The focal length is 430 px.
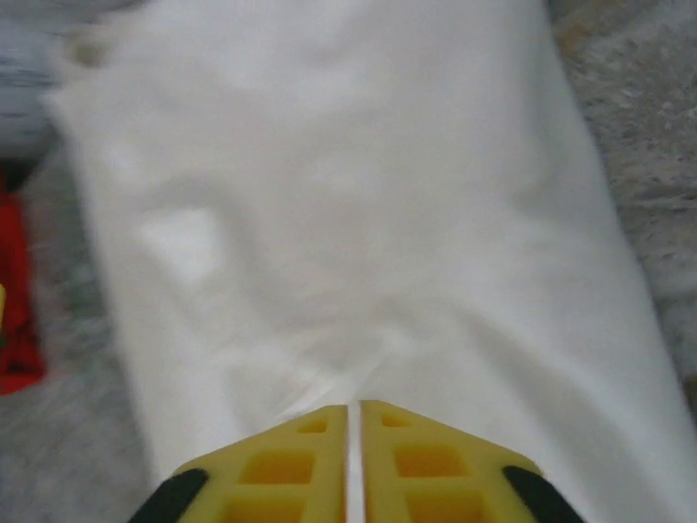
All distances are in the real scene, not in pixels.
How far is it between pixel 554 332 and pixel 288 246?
4.48 inches

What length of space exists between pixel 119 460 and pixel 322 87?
30.9cm

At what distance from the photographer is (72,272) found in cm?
33.9

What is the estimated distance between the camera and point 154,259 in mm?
261

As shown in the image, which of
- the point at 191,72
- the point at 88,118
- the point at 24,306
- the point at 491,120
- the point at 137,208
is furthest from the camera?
the point at 24,306

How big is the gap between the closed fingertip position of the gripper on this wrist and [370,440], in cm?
2.2

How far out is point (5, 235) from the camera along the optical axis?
15.31 inches

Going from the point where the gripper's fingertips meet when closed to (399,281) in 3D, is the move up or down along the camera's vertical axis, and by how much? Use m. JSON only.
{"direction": "up", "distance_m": 0.028}

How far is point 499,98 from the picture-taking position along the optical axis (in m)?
0.132

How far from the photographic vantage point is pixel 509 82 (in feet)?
0.426

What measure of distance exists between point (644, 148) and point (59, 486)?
20.35 inches

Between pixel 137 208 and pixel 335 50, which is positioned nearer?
pixel 335 50

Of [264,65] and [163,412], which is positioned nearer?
[264,65]

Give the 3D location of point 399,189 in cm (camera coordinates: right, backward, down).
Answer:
(1.8, -15.6, -2.7)

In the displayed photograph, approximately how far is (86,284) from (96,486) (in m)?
0.170

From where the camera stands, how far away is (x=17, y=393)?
1.480ft

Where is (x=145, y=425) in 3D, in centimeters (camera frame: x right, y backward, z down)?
(-13.9, -28.7, 11.1)

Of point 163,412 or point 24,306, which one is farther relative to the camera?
point 24,306

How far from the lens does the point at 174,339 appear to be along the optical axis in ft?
0.837

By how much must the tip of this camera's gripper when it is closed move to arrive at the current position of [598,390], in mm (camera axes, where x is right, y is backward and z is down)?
(70, -28, 2)

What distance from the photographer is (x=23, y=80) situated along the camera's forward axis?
308 millimetres

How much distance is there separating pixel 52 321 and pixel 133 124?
8.66 inches

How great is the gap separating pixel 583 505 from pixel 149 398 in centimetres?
25.5

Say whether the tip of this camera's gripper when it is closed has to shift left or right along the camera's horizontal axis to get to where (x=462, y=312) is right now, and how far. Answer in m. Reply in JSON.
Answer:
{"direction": "right", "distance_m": 0.037}

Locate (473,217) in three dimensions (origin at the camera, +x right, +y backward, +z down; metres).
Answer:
(0.041, -0.141, -0.015)

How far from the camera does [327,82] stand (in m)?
0.171

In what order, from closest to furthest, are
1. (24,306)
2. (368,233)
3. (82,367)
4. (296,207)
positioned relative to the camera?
1. (368,233)
2. (296,207)
3. (82,367)
4. (24,306)
